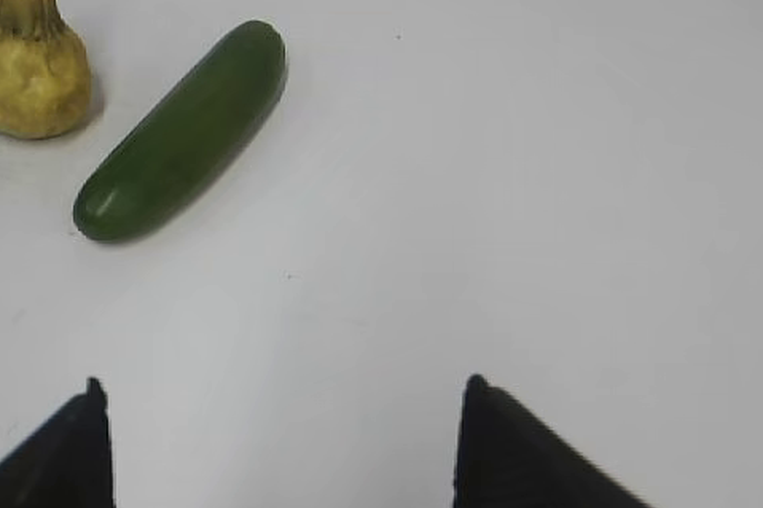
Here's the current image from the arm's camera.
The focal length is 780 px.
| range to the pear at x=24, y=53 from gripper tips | 33.7cm |
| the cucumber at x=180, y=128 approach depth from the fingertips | 30.5cm |
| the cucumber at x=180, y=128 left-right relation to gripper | left |
